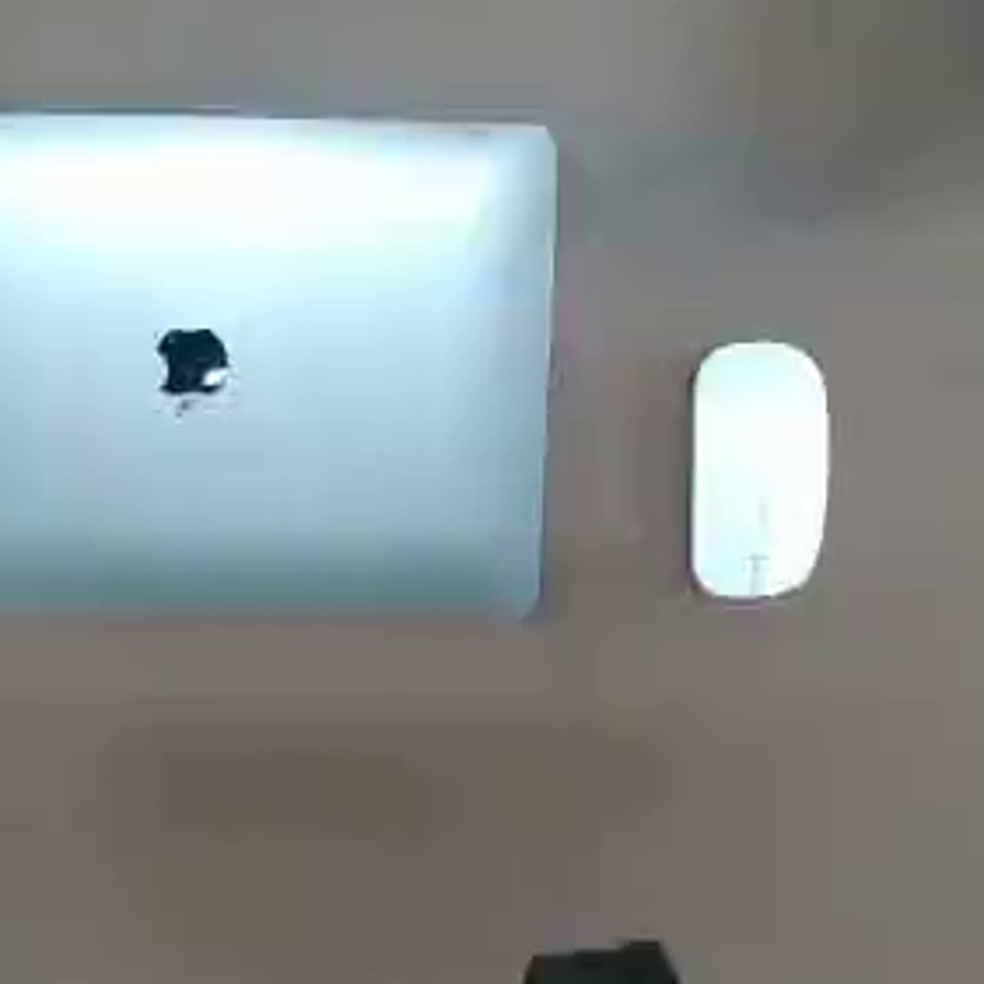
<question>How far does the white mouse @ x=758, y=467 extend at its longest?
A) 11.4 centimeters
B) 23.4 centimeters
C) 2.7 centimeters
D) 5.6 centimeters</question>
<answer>A) 11.4 centimeters</answer>
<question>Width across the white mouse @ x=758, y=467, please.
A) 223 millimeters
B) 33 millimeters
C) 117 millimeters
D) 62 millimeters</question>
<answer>D) 62 millimeters</answer>
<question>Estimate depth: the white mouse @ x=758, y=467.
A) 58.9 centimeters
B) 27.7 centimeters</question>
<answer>A) 58.9 centimeters</answer>
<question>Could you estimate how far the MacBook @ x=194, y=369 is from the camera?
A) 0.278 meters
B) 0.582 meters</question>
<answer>B) 0.582 meters</answer>
